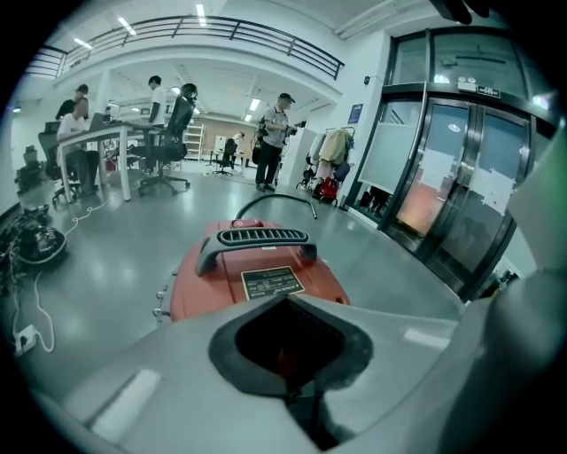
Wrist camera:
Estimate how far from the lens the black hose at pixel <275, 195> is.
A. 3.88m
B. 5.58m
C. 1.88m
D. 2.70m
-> C
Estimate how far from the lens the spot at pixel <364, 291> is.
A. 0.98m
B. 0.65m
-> B
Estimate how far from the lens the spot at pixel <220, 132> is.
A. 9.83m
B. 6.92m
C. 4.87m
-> C
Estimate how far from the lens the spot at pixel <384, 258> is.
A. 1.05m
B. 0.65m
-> A
